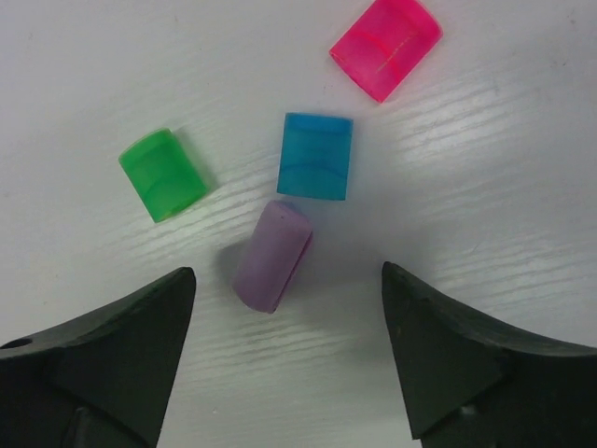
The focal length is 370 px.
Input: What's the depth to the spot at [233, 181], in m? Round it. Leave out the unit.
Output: 0.15
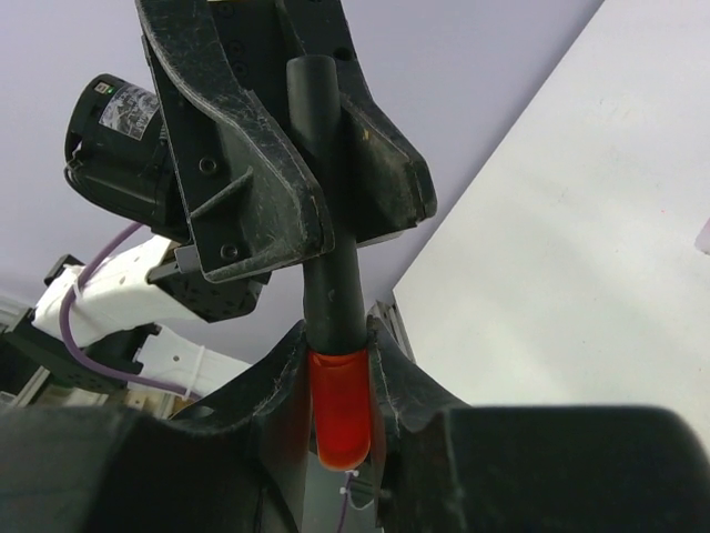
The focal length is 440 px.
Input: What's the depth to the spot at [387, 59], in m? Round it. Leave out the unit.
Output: 0.63
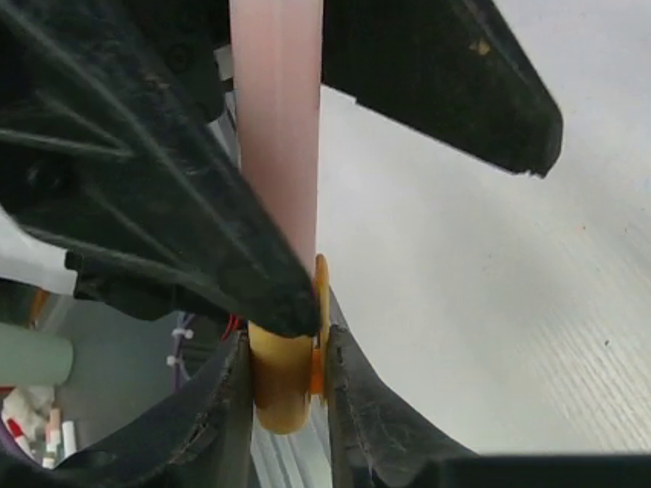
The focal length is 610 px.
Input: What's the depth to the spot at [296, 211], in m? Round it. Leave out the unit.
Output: 0.11
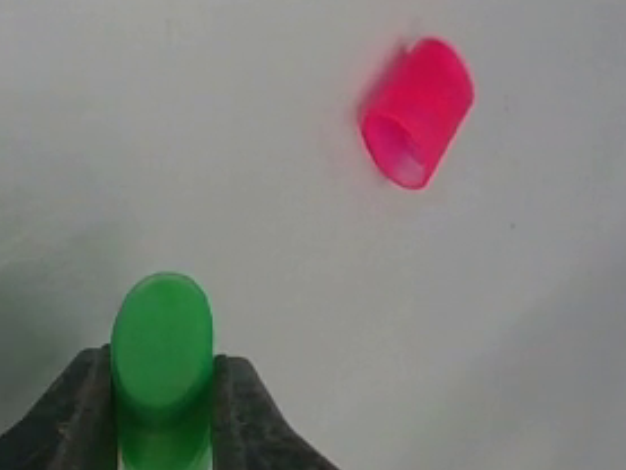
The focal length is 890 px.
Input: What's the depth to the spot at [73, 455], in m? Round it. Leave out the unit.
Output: 0.09
